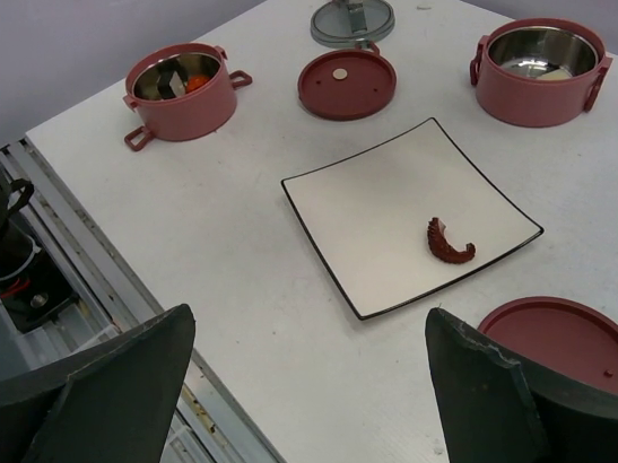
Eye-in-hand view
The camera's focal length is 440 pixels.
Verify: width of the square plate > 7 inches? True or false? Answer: True.
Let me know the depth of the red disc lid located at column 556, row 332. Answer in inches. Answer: 16.1 inches.
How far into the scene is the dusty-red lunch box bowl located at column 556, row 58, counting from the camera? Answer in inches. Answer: 23.3 inches.
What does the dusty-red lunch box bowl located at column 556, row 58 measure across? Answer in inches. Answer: 6.4 inches.
